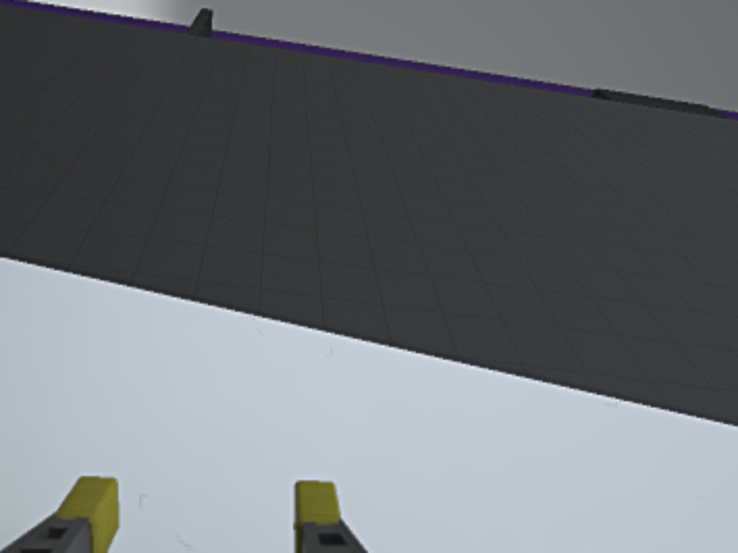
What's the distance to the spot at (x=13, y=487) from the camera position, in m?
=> about 0.122 metres
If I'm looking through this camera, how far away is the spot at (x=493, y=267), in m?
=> about 0.272 metres
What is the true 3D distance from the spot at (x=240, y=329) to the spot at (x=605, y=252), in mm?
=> about 211 millimetres
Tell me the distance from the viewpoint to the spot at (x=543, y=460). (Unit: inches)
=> about 7.2 inches
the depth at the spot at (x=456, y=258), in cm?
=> about 27.0 centimetres
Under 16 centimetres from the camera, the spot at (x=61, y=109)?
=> no
